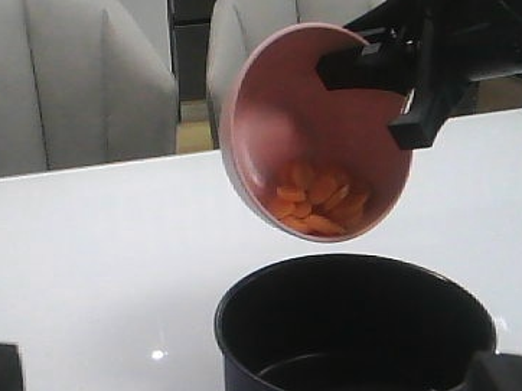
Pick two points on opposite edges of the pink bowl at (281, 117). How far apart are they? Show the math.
Physical span ≈ 12.9 cm
Opposite edges: (256, 49), (374, 225)
Span in pixels = √((374 − 256)² + (225 − 49)²) = 212 px
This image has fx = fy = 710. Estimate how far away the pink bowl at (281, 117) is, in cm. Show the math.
Depth = focal length × physical span ÷ span in pixels = 710 × 12.9 ÷ 212 = 43.2 cm
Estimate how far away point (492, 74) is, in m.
0.393
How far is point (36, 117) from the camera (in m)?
1.339
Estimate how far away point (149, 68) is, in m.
1.293
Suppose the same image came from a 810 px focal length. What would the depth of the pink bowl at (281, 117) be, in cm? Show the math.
Depth = focal length × physical span ÷ span in pixels = 810 × 12.9 ÷ 212 = 49.3 cm
